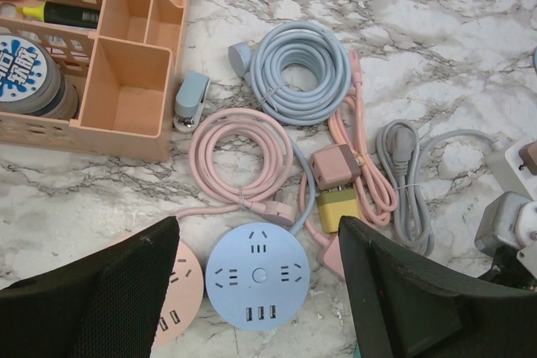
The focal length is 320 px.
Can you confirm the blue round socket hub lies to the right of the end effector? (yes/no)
No.

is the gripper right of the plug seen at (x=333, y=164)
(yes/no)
No.

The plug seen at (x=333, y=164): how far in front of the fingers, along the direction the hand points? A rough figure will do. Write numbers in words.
Sixteen centimetres.

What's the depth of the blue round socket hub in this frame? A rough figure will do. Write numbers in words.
Thirty-three centimetres.

